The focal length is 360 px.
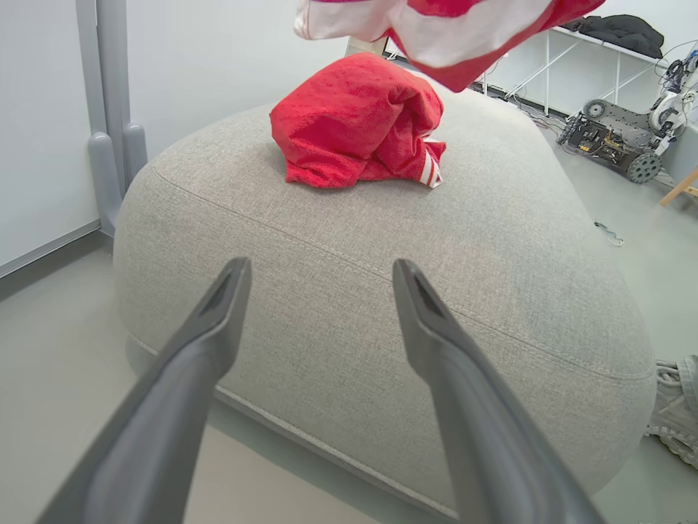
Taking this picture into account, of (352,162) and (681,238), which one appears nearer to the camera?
(352,162)

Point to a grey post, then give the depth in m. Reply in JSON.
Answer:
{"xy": [107, 145], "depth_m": 0.525}

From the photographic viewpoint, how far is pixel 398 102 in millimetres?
315

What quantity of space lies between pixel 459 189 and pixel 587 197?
6.464 feet

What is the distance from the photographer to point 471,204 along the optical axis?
377mm

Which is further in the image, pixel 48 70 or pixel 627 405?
pixel 48 70

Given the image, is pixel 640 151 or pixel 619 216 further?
pixel 640 151

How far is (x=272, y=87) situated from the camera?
926 millimetres

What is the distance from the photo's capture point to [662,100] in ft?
7.511

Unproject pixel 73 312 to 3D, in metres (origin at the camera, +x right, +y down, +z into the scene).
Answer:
(-0.436, 0.081, 0.517)

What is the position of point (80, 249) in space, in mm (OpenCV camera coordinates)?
(-506, -23, 616)

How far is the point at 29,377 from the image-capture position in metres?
0.426

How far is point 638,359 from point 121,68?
729 mm

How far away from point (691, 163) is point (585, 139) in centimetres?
60.7

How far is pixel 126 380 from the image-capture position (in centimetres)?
46.7

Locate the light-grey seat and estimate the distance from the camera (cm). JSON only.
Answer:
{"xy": [355, 255], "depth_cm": 30.4}

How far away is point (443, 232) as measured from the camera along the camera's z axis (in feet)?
1.092

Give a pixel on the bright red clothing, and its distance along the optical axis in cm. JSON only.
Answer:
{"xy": [355, 124], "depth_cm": 30.4}

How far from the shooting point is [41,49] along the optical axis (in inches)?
15.12

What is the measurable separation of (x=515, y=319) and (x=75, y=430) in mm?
507
